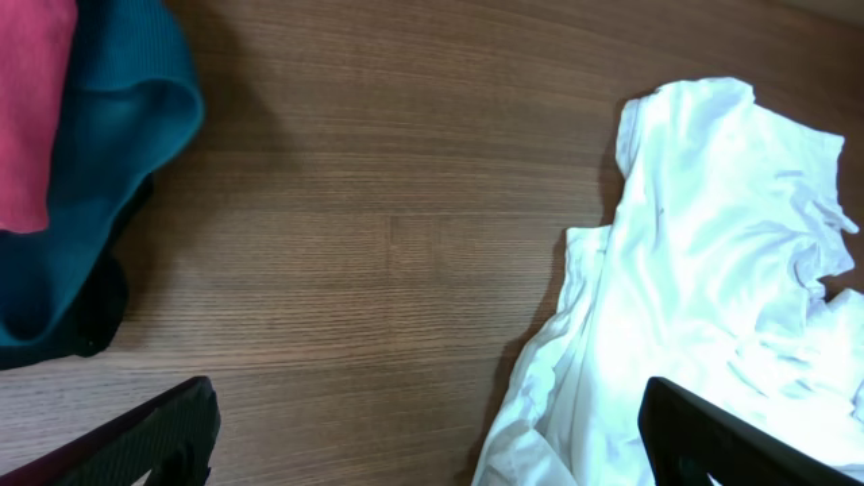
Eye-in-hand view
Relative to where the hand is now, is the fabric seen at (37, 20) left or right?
Left, no doubt.

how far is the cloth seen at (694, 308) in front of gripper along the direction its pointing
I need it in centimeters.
Still 25.7 centimeters.

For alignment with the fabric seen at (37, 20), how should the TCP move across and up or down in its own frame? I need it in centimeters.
Move the gripper 13.8 centimeters to the left and 7.5 centimeters up.

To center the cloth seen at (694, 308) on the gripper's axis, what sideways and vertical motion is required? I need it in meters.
The in-plane displacement from the gripper axis to the cloth seen at (694, 308) amounts to 0.236 meters to the right and 0.152 meters down.

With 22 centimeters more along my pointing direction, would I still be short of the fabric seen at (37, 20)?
Nope.

